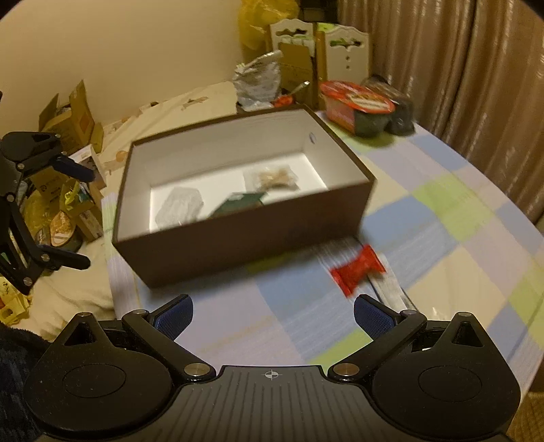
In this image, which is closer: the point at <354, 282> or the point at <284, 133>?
point at <354, 282>

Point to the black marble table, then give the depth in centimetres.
not in view

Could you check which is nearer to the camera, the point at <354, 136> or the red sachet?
red sachet

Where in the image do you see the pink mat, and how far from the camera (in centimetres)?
not in view

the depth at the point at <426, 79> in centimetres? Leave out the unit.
114.2

